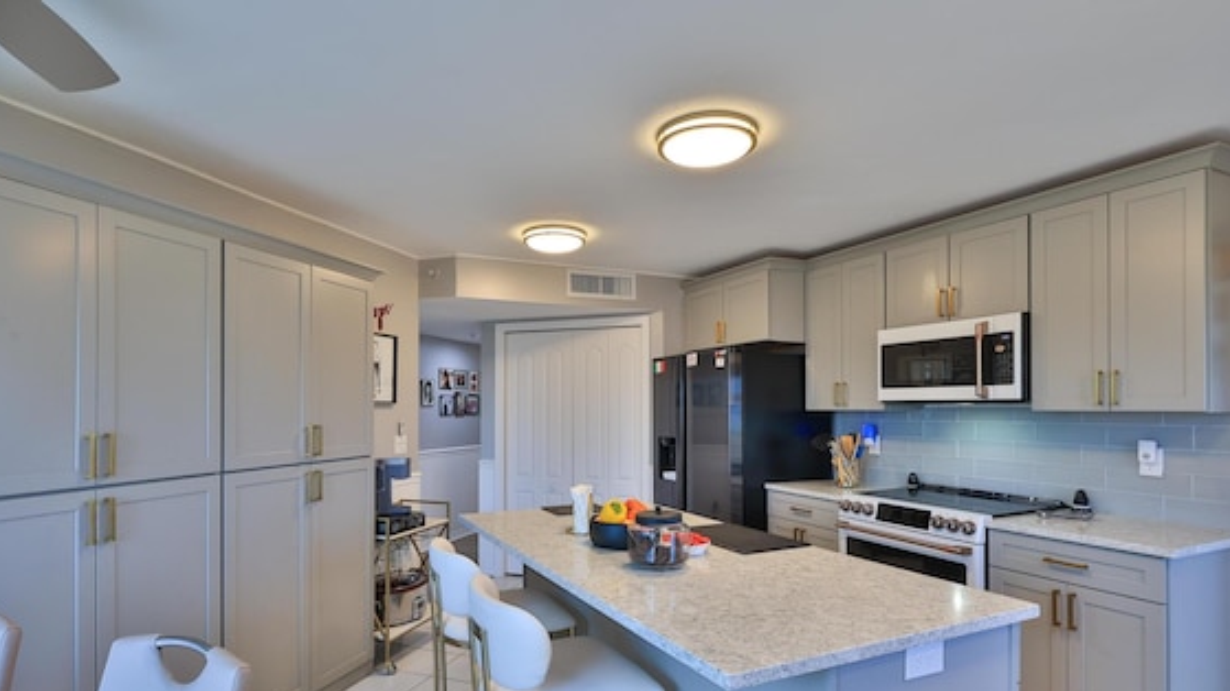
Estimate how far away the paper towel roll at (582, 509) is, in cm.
240.0
